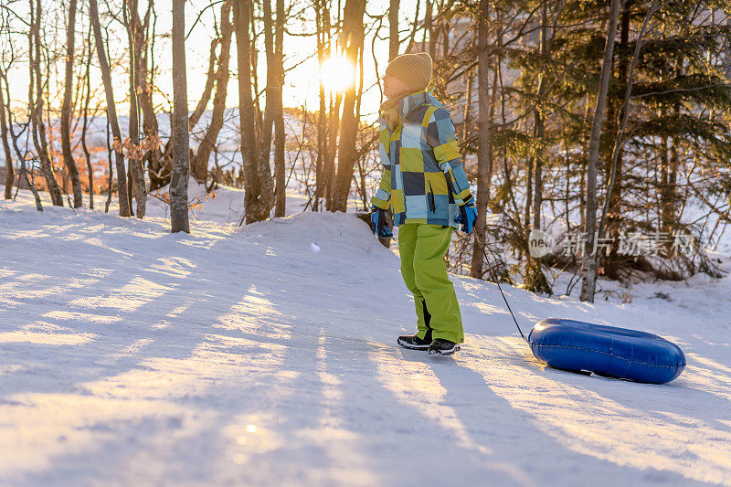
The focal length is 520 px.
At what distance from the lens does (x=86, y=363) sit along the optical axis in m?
1.72

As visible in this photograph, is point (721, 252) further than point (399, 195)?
Yes

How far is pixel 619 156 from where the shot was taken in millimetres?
10938

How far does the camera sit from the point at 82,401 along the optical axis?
138cm

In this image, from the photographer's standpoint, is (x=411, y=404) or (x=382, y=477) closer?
(x=382, y=477)

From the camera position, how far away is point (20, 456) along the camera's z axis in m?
1.08

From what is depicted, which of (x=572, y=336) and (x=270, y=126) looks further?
(x=270, y=126)

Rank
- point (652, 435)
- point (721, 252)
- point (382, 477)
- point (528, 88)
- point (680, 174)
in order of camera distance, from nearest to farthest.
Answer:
1. point (382, 477)
2. point (652, 435)
3. point (528, 88)
4. point (680, 174)
5. point (721, 252)

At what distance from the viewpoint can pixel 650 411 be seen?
2.11 m

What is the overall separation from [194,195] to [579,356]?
14.0 meters

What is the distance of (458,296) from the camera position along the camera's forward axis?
6297 millimetres

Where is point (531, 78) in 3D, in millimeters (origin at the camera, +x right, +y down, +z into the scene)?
(3427, -3417, 10750)

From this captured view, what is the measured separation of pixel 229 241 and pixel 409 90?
4295 millimetres

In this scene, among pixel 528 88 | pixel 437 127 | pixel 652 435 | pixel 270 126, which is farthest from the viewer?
pixel 528 88

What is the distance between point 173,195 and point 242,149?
1891 mm

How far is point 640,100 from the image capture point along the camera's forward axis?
10734mm

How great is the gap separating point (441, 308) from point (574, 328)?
0.86m

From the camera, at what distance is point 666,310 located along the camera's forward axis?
32.4 feet

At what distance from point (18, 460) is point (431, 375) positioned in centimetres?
163

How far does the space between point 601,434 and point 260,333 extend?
1.79 meters

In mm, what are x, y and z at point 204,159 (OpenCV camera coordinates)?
(-4960, -2585, 16000)

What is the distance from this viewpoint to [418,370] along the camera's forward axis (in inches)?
96.8

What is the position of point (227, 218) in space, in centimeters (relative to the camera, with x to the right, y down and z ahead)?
(-370, -66, 1402)
